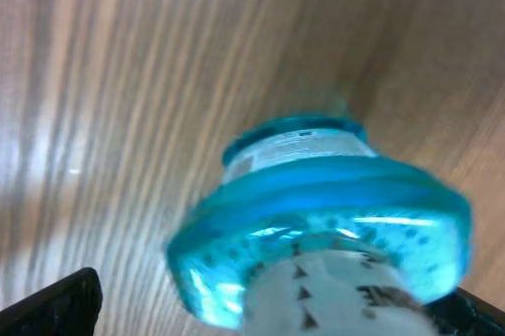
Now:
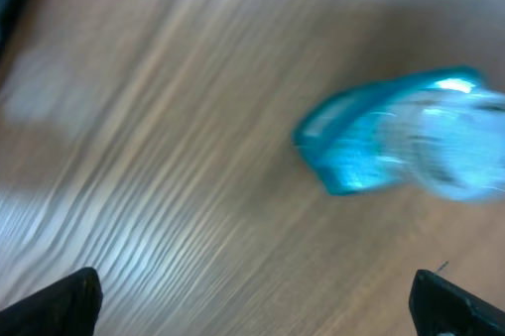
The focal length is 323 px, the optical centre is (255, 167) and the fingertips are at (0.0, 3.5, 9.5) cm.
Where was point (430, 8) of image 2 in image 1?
out of view
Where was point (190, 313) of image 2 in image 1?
out of view
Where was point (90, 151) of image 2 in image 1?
[23, 217]
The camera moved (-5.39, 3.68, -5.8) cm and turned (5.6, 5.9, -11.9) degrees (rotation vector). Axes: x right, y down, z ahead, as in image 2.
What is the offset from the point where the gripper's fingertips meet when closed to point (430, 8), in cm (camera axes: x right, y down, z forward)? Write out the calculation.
Same point in image 1: out of view, so can't triangulate
Estimated depth ≈ 23.7 cm
Right of the camera ≈ 13.0 cm
Down from the camera ≈ -11.9 cm
From the fingertips = (right, down, depth) - fingertips = (13.0, -11.9, 23.7) - (0.0, 3.5, 9.5) = (13.0, -15.4, 14.2) cm
Would the fingertips close on that exact spot? no
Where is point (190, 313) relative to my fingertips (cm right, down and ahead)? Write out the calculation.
Same point in image 1: out of view, so can't triangulate
Estimated depth ≈ 29.6 cm
Right of the camera = (x - centre x) · depth / focal length = (190 - 255) · 29.6 / 323 = -6.0 cm
Down from the camera = (y - centre y) · depth / focal length = (313 - 167) · 29.6 / 323 = 13.4 cm
From the fingertips = (right, down, depth) - fingertips = (-6.0, 13.4, 29.6) - (0.0, 3.5, 9.5) = (-6.0, 9.9, 20.1) cm
Would the fingertips close on that exact spot? no
